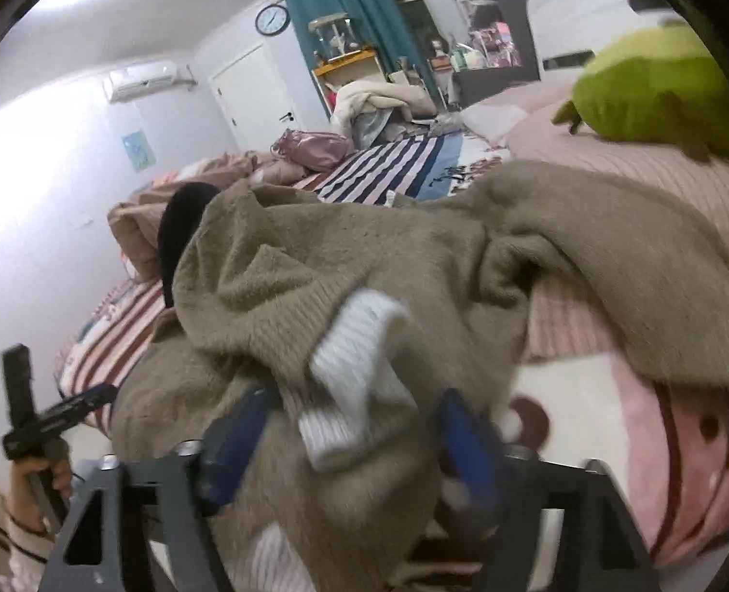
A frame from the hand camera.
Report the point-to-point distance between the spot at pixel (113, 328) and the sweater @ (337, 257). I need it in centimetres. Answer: 71.3 centimetres.
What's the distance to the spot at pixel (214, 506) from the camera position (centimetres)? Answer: 5.4 centimetres.
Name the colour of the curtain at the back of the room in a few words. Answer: Teal
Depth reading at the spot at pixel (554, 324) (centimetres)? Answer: 16.5 centimetres.
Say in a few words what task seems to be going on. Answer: Handling or folding clothing on a bed
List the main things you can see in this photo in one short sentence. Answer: A knitted garment on a bed with striped bedding, a plush toy, a handbag, a wall clock, an air conditioner, a door and gripper jaws.
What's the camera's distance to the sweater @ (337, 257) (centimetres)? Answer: 31.8 centimetres.
